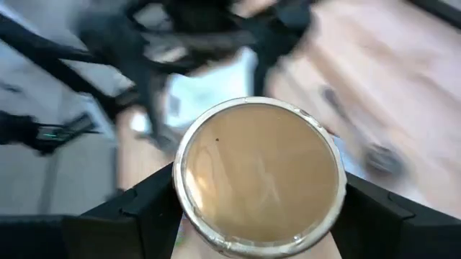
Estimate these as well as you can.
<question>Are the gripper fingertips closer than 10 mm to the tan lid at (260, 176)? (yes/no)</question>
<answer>No</answer>
